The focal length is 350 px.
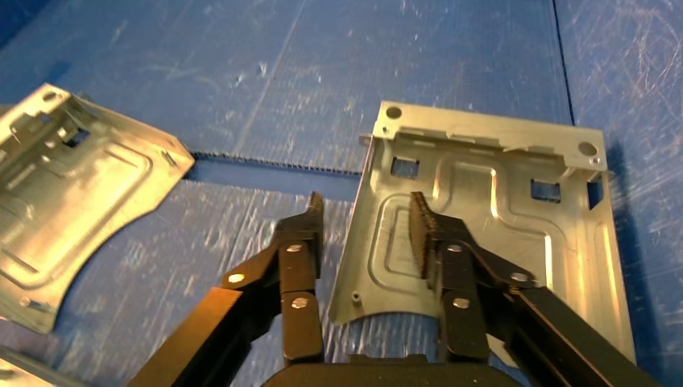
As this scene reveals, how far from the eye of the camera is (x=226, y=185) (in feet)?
0.657

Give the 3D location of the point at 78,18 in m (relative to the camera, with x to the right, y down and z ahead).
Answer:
(-0.230, -0.155, 0.302)

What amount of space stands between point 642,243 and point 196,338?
17.4cm

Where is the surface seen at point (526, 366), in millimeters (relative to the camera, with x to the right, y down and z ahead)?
(44, 41, 85)

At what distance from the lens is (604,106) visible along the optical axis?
0.192 m

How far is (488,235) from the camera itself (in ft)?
0.551

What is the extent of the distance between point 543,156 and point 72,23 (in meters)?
0.378

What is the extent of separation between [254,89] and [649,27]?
0.224 meters

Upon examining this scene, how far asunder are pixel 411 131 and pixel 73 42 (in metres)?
0.290

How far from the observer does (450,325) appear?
0.074m

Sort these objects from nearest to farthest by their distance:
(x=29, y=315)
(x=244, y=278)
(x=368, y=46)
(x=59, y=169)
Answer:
(x=244, y=278) < (x=29, y=315) < (x=59, y=169) < (x=368, y=46)

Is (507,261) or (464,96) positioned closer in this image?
(507,261)

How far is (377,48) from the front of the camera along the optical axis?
25.8 cm

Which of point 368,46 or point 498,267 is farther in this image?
point 368,46

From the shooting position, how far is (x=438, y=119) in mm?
182

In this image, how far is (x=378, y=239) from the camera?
171 millimetres

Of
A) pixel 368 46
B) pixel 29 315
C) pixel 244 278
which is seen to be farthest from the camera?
pixel 368 46

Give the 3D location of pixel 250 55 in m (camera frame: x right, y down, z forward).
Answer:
(-0.070, -0.107, 0.262)

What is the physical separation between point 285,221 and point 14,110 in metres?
0.196

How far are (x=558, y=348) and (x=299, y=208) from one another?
135 millimetres

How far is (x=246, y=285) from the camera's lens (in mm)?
90

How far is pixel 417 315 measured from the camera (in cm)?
15.4

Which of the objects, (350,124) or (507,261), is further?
(350,124)
